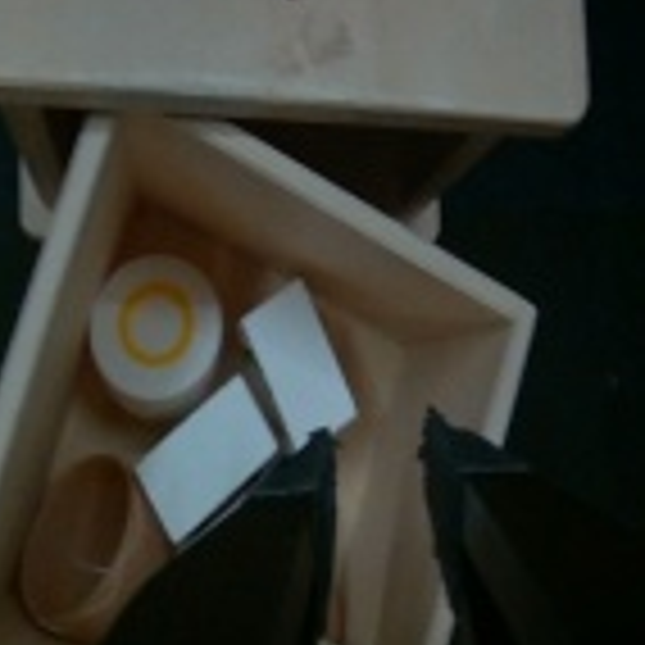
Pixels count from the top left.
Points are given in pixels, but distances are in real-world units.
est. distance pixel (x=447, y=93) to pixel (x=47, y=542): 15.2 centimetres
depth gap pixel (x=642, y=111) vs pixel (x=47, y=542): 9.1 centimetres
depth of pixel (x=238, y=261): 24.6 centimetres
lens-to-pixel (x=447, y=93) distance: 17.3 centimetres
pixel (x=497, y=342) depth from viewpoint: 18.6 centimetres
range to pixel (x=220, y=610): 8.2 centimetres
